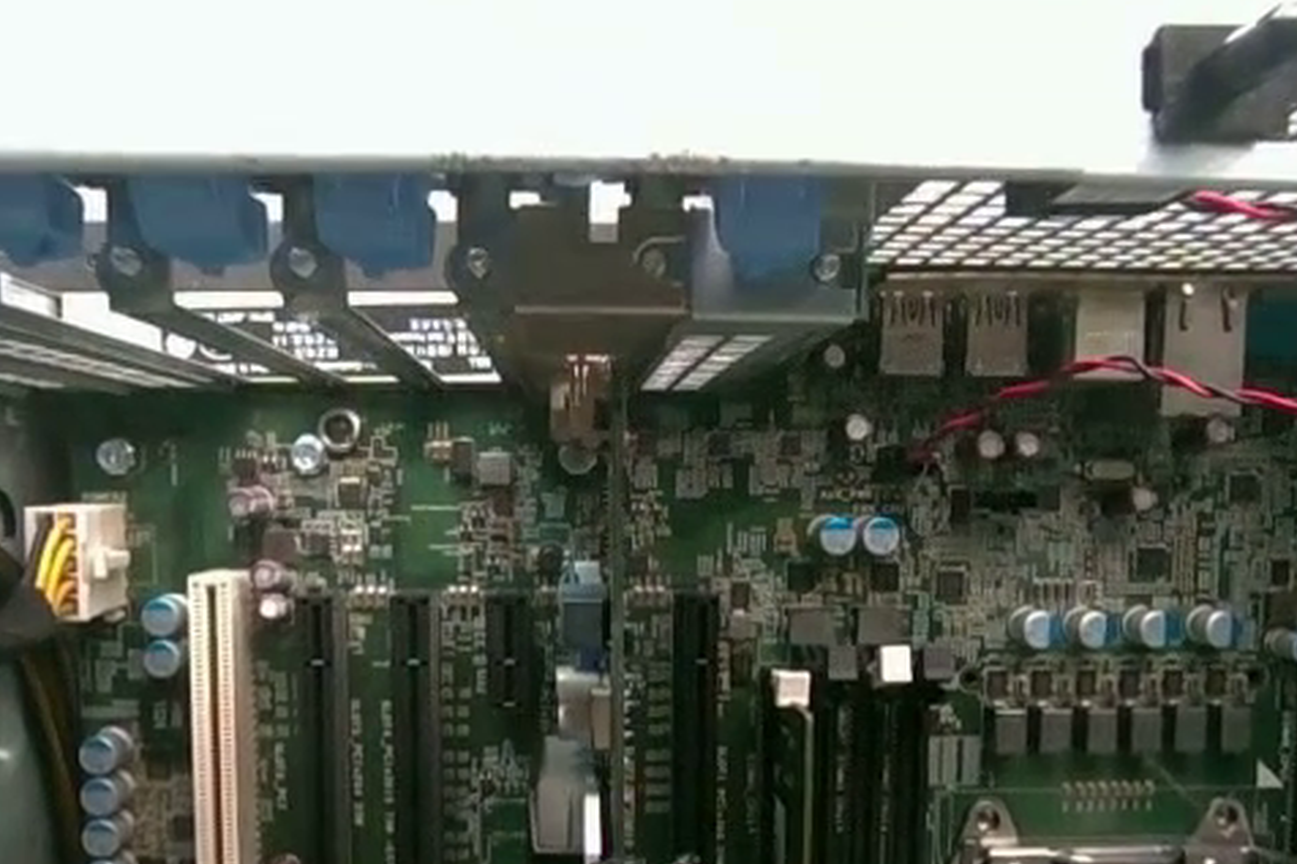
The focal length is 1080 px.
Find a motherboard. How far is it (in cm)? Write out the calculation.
Pixel: (824, 666)
Edges: (84, 665), (1296, 701)
Size in pixels = sqrt((1296 - 84)^2 + (701 - 665)^2) = 1213 px
Real size ≈ 27.3 cm
Depth = focal length * real size / size in pixels = 1080 * 27.3 / 1213 = 24.3 cm
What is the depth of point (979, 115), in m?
0.085
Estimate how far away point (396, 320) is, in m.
0.142
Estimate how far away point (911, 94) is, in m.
0.084
